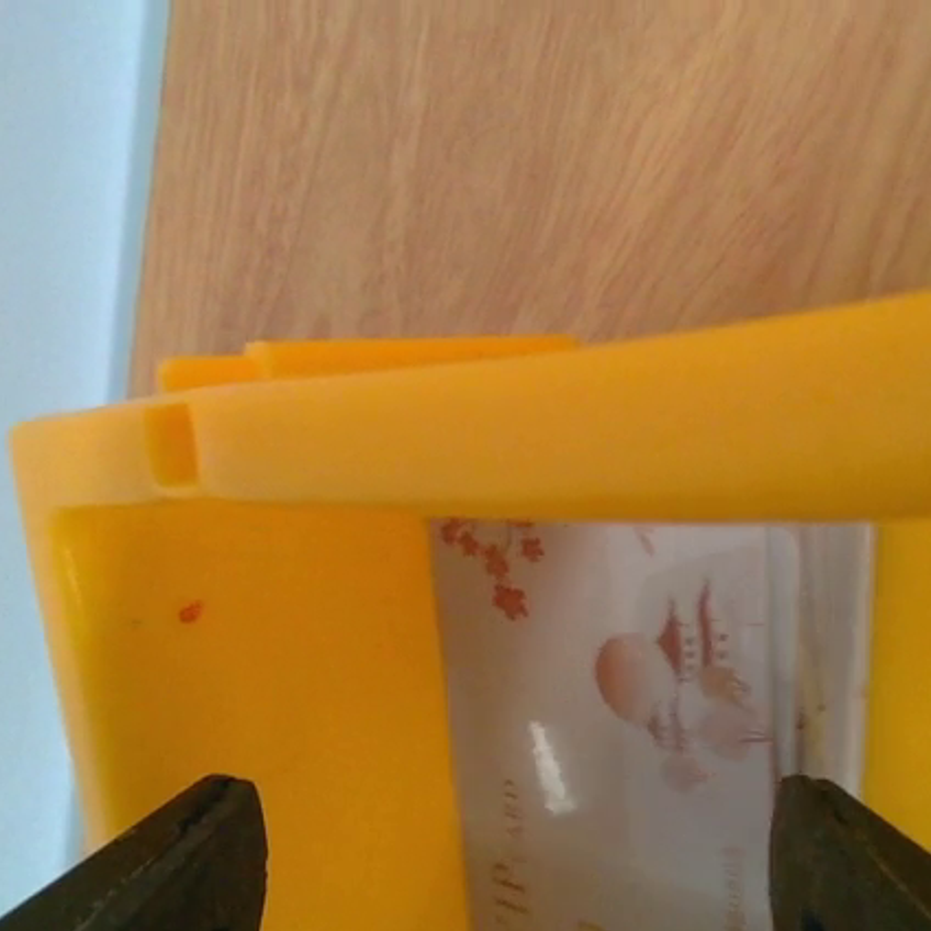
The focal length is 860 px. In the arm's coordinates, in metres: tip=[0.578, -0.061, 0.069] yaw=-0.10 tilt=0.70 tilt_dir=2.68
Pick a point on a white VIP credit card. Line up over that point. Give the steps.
White VIP credit card: pixel (642, 670)
Going straight down, the gripper lands at: (632, 744)
Error right in the picture ≈ 0.002 m
Error up in the picture ≈ 0.011 m
Picture right, in the arm's axes = (cos(yaw), sin(yaw)) = (cos(-0.10), sin(-0.10)) = (0.995, -0.100)
Picture up, in the arm's axes = (-sin(yaw), cos(yaw)) = (0.100, 0.995)
Move = error right × picture right + error up × picture up = 0.002 × (0.995, -0.100) + 0.011 × (0.100, 0.995) = (0.003, 0.011) m
Target = tip + move = (0.578, -0.061) + (0.003, 0.011) = (0.581, -0.050) m
Distance to move = √(0.003² + 0.011²) = 0.011 m
Already lined up (within 0.02 m)? 0.011 < 0.02, so yes
